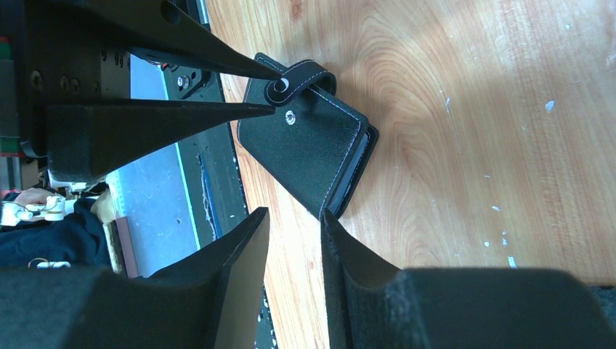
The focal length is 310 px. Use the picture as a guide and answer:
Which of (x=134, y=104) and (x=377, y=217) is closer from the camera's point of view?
(x=134, y=104)

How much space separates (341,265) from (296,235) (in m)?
0.17

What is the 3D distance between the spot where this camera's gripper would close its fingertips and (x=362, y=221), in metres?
0.07

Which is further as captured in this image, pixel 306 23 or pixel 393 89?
pixel 306 23

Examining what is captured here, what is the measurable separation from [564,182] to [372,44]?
113 mm

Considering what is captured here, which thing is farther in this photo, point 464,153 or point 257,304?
point 464,153

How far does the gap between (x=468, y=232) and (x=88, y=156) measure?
158mm

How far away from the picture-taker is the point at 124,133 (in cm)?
10.3

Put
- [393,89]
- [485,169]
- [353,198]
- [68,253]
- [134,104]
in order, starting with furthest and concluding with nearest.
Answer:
[68,253] > [353,198] > [393,89] > [485,169] > [134,104]

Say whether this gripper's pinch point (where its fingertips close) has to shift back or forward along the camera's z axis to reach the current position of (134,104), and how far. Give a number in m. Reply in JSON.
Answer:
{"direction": "back", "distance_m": 0.039}

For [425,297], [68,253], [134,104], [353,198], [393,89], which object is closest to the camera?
[425,297]

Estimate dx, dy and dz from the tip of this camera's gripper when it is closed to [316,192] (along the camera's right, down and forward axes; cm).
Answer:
(1.3, -0.7, 4.7)

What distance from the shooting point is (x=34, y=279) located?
3.3 centimetres

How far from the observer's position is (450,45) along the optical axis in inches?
5.71

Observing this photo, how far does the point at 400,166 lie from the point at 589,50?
0.291ft

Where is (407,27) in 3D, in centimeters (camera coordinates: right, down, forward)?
(5.2, -7.4, 15.9)

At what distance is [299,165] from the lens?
20.3 cm

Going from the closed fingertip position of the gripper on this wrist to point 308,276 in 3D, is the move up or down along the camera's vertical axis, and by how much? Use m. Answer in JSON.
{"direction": "down", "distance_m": 0.062}

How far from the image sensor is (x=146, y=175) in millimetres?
499

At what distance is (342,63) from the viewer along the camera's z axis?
192 millimetres

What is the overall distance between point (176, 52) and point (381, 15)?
0.11 metres

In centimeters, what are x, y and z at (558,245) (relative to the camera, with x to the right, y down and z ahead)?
(10.3, 3.0, 12.6)

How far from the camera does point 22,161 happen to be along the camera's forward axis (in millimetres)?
86

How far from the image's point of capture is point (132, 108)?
0.347ft

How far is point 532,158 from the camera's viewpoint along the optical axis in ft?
0.42

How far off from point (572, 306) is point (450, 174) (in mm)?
132

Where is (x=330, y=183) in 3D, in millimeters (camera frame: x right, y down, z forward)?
(15, 7, 187)
